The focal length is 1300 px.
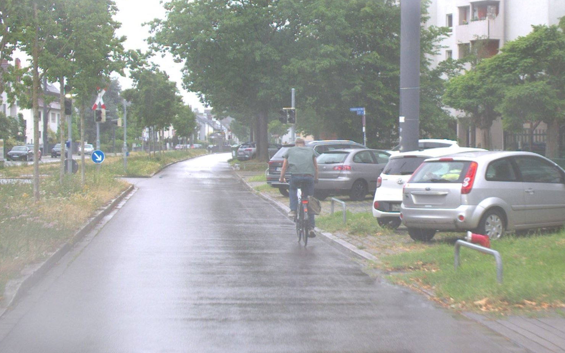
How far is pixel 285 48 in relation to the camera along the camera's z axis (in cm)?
7403

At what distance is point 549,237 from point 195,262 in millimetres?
5194

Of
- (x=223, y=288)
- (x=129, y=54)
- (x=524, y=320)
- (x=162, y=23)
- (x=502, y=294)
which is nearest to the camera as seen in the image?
(x=524, y=320)

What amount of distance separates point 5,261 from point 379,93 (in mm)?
62578

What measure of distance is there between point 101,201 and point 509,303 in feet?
51.4

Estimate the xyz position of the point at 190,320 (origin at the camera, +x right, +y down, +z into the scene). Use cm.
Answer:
(-79, 123, 1123)

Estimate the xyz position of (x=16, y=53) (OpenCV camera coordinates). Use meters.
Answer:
(-3.90, -1.79, 19.22)

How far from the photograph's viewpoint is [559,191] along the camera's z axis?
20.8 meters

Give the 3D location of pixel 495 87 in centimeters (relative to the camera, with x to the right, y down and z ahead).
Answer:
(799, -332, 4870)

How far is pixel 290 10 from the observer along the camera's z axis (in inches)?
2896

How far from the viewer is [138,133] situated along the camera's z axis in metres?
63.7

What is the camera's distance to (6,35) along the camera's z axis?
1917 centimetres

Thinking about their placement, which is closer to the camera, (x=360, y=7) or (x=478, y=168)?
(x=478, y=168)

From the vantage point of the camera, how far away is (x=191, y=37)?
247 feet

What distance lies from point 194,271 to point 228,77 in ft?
200

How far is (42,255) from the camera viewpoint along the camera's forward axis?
50.3 ft

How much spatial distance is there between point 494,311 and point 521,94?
3157 centimetres

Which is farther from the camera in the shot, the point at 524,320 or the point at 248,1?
the point at 248,1

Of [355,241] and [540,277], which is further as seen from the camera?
[355,241]

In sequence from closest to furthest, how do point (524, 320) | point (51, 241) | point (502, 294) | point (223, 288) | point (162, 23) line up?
point (524, 320) → point (502, 294) → point (223, 288) → point (51, 241) → point (162, 23)

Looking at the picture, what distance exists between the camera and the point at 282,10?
73.9 metres

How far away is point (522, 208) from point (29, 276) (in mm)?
9193

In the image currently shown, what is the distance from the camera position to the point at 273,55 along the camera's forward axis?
77.2m
